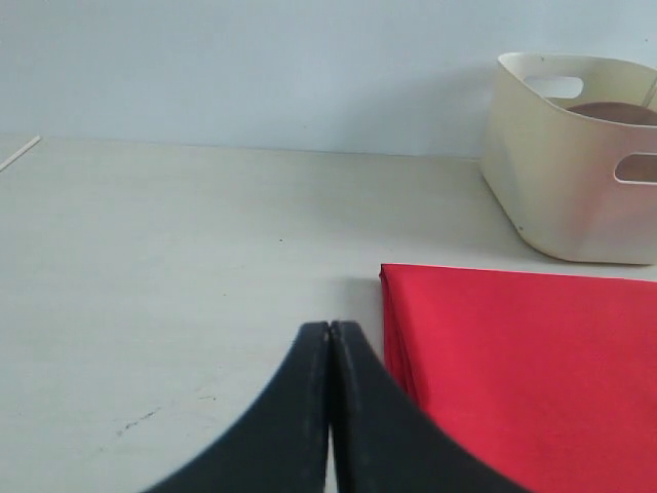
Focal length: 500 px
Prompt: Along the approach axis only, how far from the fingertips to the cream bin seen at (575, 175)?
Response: about 32.3 centimetres

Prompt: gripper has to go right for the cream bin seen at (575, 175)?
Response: yep

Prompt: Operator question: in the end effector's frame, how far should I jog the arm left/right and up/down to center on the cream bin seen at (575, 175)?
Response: right 21.2 centimetres / down 4.2 centimetres

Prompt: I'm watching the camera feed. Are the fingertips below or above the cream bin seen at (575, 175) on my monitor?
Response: below

